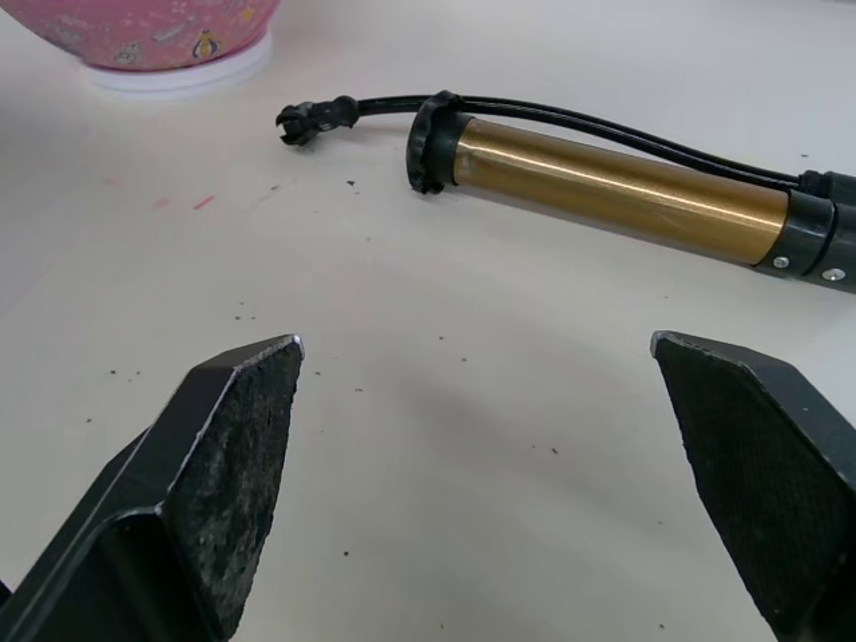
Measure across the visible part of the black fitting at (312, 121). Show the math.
True span ≈ 4.2 cm
Edge pixels: (284, 128), (359, 111)
Span in pixels = √((359 − 284)² + (128 − 111)²) = 77 px
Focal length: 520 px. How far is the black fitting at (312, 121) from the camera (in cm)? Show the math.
Distance = focal length × true span ÷ span in pixels = 520 × 4.2 ÷ 77 = 28.4 cm
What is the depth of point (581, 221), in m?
0.241
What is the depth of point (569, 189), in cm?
23.0
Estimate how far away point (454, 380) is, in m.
0.176
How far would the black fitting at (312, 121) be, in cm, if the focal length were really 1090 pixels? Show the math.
Distance = focal length × true span ÷ span in pixels = 1090 × 4.2 ÷ 77 = 59.5 cm
